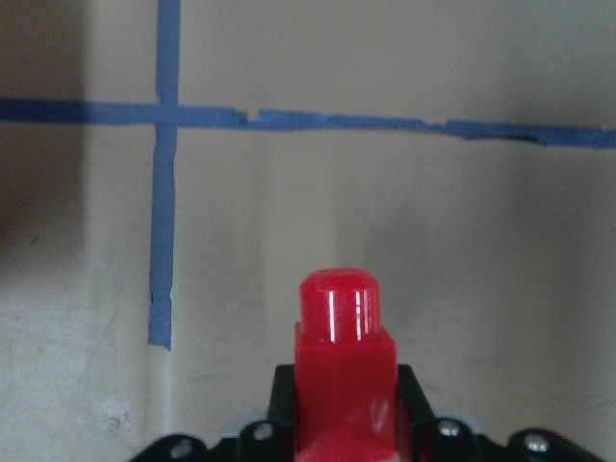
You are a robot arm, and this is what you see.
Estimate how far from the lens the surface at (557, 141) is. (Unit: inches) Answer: 8.7 in.
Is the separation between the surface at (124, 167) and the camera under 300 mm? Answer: Yes.
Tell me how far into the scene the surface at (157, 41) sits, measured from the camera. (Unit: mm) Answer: 201 mm.
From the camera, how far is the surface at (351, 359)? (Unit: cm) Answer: 12.9 cm.
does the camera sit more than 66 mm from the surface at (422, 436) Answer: Yes.
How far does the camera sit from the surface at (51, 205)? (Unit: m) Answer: 0.198 m.
